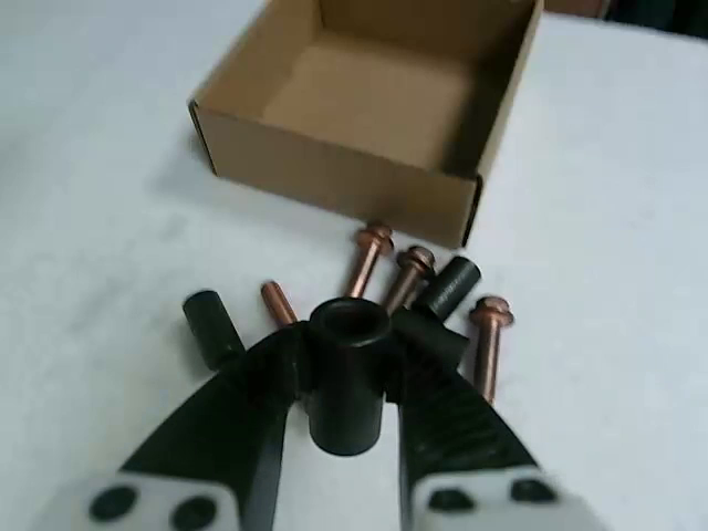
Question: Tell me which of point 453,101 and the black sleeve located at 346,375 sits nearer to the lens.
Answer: the black sleeve located at 346,375

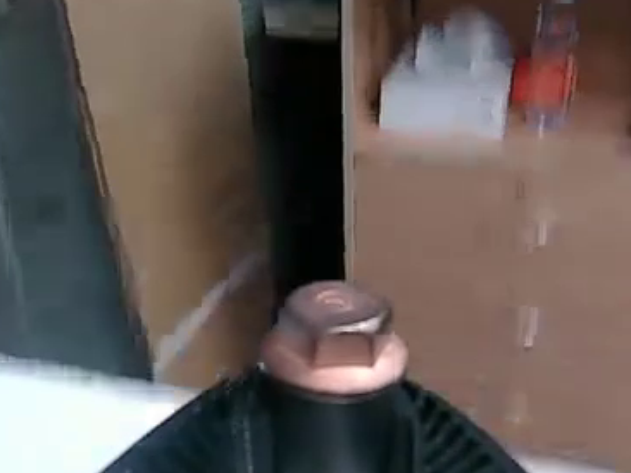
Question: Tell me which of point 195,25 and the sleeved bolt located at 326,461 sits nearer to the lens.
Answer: the sleeved bolt located at 326,461

